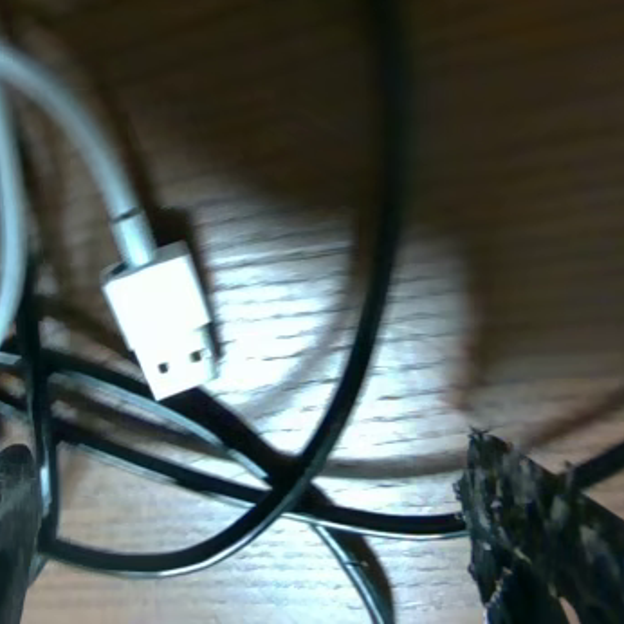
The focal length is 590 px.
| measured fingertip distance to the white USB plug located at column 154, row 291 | 3.9 cm |
